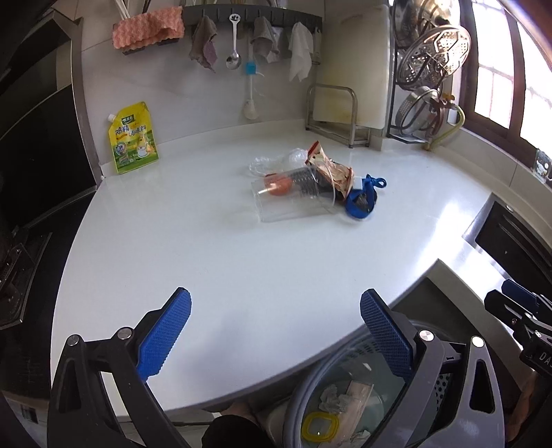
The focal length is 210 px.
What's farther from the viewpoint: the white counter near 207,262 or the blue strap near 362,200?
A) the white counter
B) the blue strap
B
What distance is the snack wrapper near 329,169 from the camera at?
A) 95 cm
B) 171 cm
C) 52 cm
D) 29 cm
D
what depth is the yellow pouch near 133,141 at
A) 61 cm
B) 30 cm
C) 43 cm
C
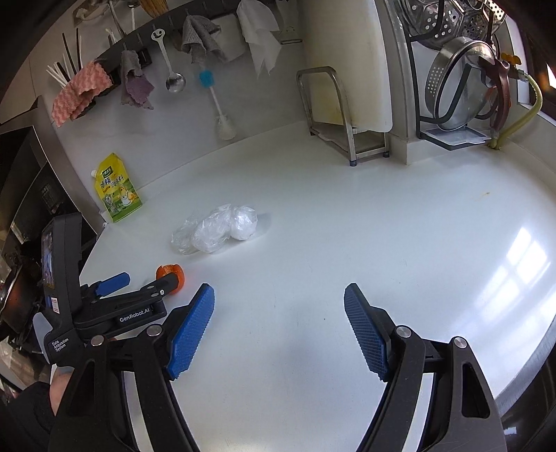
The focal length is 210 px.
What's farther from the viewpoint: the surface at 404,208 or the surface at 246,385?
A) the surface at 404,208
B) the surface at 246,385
A
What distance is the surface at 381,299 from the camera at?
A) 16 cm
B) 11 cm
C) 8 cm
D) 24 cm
A
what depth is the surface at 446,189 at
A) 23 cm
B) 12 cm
A
